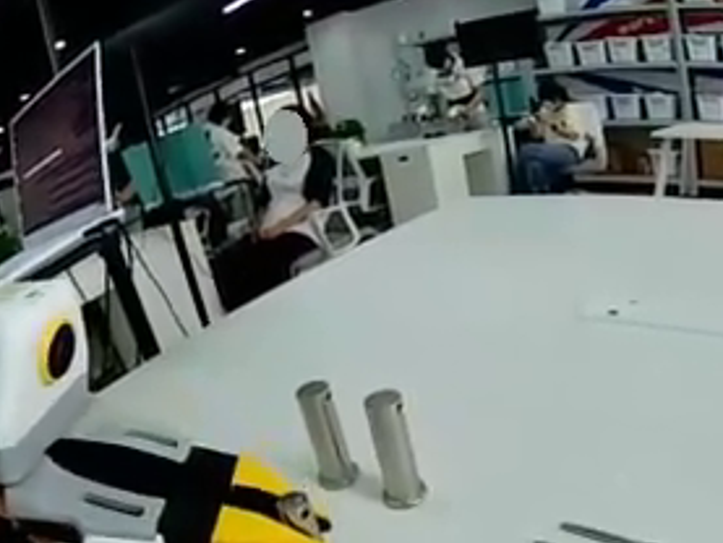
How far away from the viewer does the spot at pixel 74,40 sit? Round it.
roughly 4.1 m
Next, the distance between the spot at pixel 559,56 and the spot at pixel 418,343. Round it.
roughly 5.6 m
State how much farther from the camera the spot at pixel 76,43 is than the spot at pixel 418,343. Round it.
roughly 3.6 m
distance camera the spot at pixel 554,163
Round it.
roughly 4.1 m
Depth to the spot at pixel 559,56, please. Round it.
roughly 5.2 m
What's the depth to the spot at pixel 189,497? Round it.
roughly 0.2 m
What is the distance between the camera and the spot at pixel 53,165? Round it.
roughly 0.7 m
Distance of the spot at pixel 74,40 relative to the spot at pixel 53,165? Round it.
roughly 4.4 m
